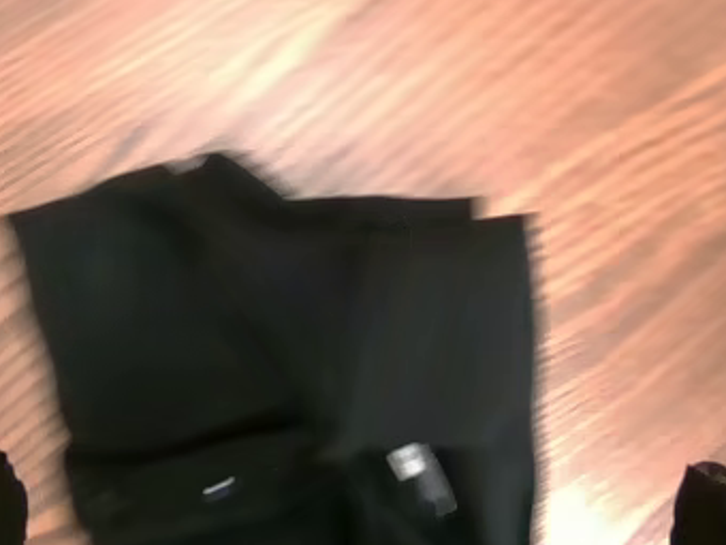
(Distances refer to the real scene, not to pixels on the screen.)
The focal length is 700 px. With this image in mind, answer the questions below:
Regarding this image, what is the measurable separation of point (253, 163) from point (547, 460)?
198 millimetres

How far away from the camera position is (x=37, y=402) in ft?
0.997

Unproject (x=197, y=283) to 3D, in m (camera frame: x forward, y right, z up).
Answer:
(0.298, -0.071, -0.004)

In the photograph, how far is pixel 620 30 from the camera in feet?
1.076

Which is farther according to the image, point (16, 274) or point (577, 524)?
point (577, 524)

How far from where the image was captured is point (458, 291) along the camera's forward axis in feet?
0.977

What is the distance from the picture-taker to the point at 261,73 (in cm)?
30.7

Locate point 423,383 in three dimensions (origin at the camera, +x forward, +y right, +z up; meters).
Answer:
(0.298, 0.026, -0.047)

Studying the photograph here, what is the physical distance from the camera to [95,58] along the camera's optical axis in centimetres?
29.6

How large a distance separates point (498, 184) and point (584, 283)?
0.208 ft

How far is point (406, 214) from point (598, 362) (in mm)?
121

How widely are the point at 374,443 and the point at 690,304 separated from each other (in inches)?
6.76

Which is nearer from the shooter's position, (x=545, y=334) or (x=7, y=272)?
(x=7, y=272)

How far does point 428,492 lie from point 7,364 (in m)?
0.193

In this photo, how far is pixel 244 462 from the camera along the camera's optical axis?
12.04 inches

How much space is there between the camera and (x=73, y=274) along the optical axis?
29.5 centimetres

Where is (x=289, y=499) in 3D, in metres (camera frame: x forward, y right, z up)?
(0.311, -0.033, -0.100)

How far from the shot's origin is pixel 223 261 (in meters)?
0.295

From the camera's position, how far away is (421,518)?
312 millimetres

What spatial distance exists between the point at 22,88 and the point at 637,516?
0.350 metres
